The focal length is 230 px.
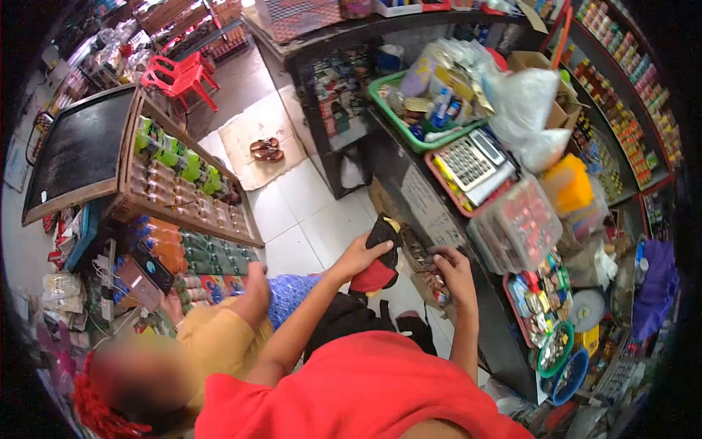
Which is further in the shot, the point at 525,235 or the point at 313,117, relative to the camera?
the point at 313,117

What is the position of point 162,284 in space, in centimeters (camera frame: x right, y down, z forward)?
(-54.7, 19.7, 47.0)

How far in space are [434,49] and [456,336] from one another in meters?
0.770

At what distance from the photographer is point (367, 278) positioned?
421 millimetres

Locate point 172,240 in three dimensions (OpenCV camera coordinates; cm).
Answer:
(-61.7, 7.9, 60.7)

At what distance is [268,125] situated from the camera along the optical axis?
156.3 centimetres

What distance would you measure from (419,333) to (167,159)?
1.161 m

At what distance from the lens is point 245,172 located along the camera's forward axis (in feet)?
4.751

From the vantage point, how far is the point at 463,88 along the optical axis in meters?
0.470

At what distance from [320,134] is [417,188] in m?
0.363

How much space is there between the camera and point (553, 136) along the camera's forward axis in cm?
37.7

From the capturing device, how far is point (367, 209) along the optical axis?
1.388 metres

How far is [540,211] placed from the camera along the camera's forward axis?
408 mm

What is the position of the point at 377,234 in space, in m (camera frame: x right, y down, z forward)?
(0.055, 0.031, 0.427)

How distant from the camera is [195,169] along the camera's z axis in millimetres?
964

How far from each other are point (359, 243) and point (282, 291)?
338 mm

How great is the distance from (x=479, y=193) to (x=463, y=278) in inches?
11.28

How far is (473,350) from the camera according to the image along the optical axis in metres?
0.312

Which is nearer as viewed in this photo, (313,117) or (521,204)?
(521,204)

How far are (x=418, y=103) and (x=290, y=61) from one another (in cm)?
39.1
